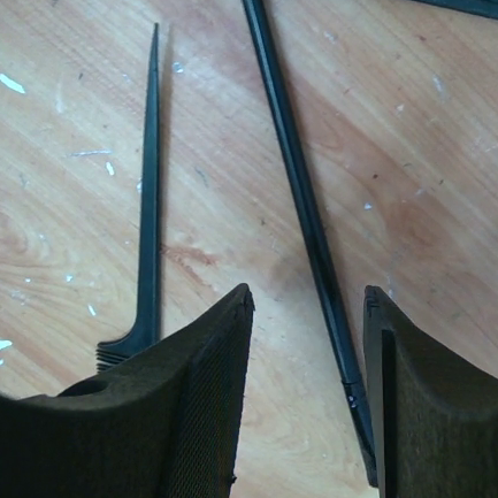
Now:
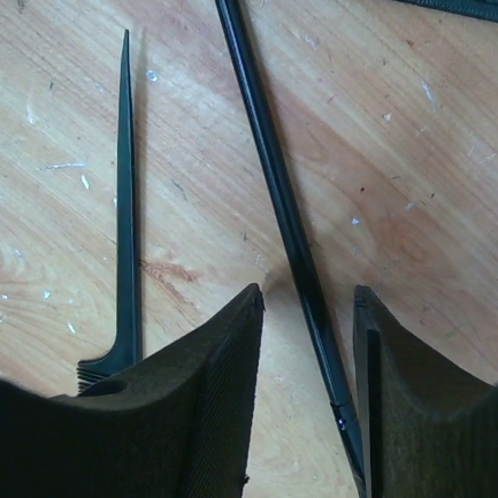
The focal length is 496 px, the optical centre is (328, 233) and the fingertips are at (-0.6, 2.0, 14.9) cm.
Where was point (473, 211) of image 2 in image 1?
[479, 197]
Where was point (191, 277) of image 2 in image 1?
[210, 261]
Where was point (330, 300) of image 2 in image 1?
[342, 282]
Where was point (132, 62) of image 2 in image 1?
[160, 54]
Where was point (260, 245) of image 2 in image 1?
[277, 230]
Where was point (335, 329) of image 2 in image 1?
[347, 310]
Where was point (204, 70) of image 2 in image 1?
[228, 63]
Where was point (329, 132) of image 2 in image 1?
[345, 122]
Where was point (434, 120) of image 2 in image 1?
[443, 111]
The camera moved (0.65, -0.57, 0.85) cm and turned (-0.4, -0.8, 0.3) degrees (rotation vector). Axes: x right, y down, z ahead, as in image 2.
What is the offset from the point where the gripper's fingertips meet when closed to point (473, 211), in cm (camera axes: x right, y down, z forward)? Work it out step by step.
Match in image 1: (479, 197)
Lens distortion: small
Corrected for the turn = (479, 197) rotated by (0.4, 0.8, -0.3) degrees = (486, 193)
Disparity in y = 193 − 211 = -18 px
Pixels from centre = 193 − 233 = -40 px
Depth = (focal length × move down − pixels from centre × move ahead) ÷ disparity = (496 × (-0.57) − (-40) × 0.85) ÷ (-18) = (-282.72 − (-34)) ÷ (-18) = -248.72 ÷ (-18) = 13.8 cm
Right of the camera = (x − centre x) × depth ÷ focal length = (473 − 328) × 13.8 ÷ 496 = 4.0 cm
Down from the camera = (y − centre y) × depth ÷ focal length = (211 − 233) × 13.8 ÷ 496 = -0.6 cm
From the fingertips = (right, down, depth) − fingertips = (4.0, -0.6, 13.8) − (-0.6, 2.0, 14.9) = (4.6, -2.6, -1.1) cm
If I closed now, would that point be between the fingertips? no
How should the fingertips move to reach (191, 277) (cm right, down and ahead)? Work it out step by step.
Match in image 1: (210, 261)
Lens distortion: small
Corrected for the turn = (210, 261) rotated by (0.4, 0.8, -0.3) degrees = (217, 258)
Disparity in x = 217 − 191 = 26 px
Pixels from centre = 217 − 328 = -111 px
Depth = (focal length × move right − pixels from centre × move ahead) ÷ disparity = (496 × 0.65 − (-111) × 0.85) ÷ 26 = (322.4 − (-94.35)) ÷ 26 = 416.75 ÷ 26 = 16.0 cm
Right of the camera = (x − centre x) × depth ÷ focal length = (191 − 328) × 16.0 ÷ 496 = -4.4 cm
Down from the camera = (y − centre y) × depth ÷ focal length = (277 − 233) × 16.0 ÷ 496 = 1.4 cm
From the fingertips = (right, down, depth) − fingertips = (-4.4, 1.4, 16.0) − (-0.6, 2.0, 14.9) = (-3.8, -0.6, 1.1) cm
If I closed now, would that point be between the fingertips? maybe
